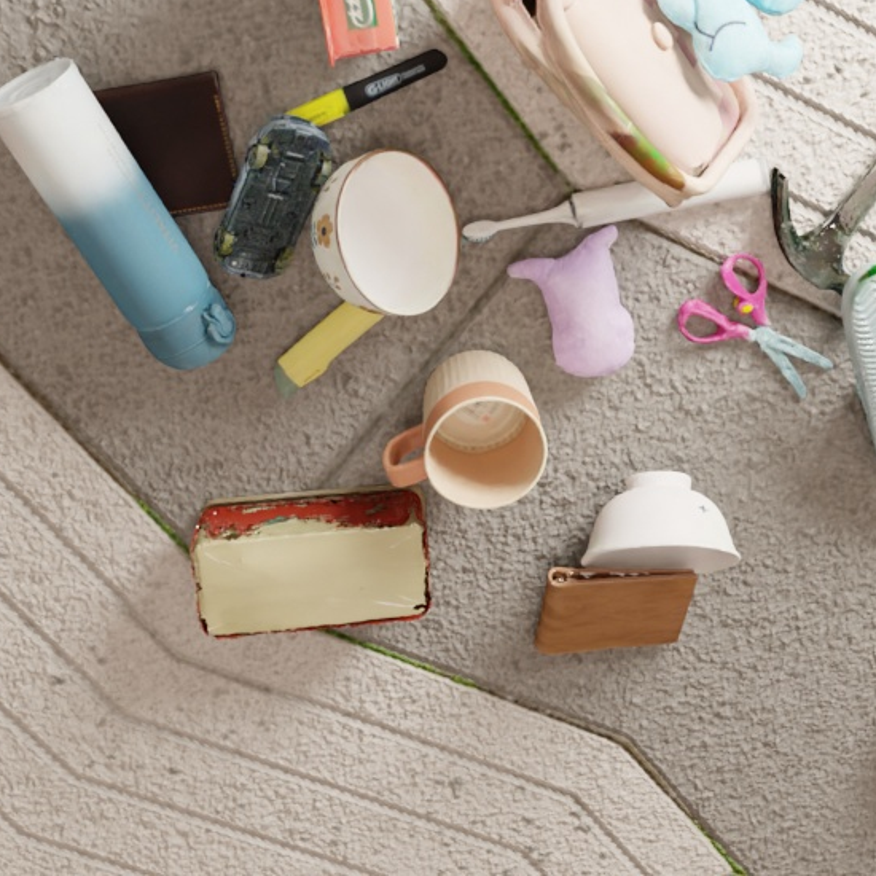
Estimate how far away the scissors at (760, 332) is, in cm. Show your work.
Edges: (725, 260), (832, 368)
Actual span parallel to the image plane ~ 11.4 cm
Span in the image = sqrt((832 - 725)**2 + (368 - 260)**2) = 152 px
Focal length ~ 1460 px
Depth = focal length * actual span / span in the image = 1460 * 11.4 / 152 = 109.5 cm
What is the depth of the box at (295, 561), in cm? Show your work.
Edges: (192, 572), (429, 549)
Actual span parallel to the image plane ~ 17.4 cm
Span in the image = sqrt((429 - 192)**2 + (572 - 549)**2) = 238 px
Depth = focal length * actual span / span in the image = 1460 * 17.4 / 238 = 106.7 cm
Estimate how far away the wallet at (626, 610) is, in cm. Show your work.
Edges: (539, 610), (686, 615)
Actual span parallel to the image plane ~ 11.2 cm
Span in the image = sqrt((686 - 539)**2 + (615 - 610)**2) = 147 px
Depth = focal length * actual span / span in the image = 1460 * 11.2 / 147 = 111.2 cm
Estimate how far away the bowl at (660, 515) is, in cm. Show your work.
Edges: (582, 554), (740, 556)
Actual span parallel to the image plane ~ 11.8 cm
Span in the image = sqrt((740 - 582)**2 + (556 - 554)**2) = 158 px
Depth = focal length * actual span / span in the image = 1460 * 11.8 / 158 = 109.0 cm
